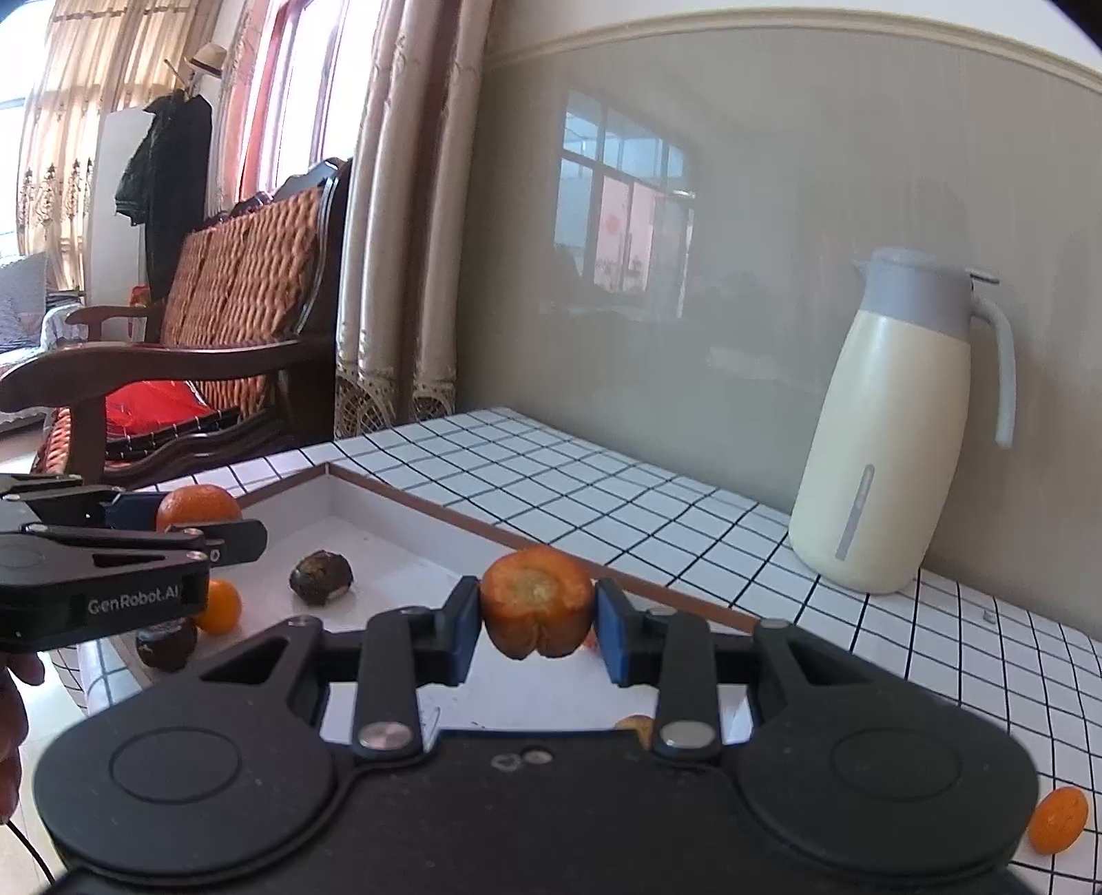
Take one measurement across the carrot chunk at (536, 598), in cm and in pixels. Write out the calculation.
True size ≈ 3.1 cm
Edges: (535, 545), (539, 654)
Apparent size = √((539 - 535)² + (654 - 545)²) = 109 px
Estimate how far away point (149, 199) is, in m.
1.512
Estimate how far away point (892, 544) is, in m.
0.334
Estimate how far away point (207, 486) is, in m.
0.196
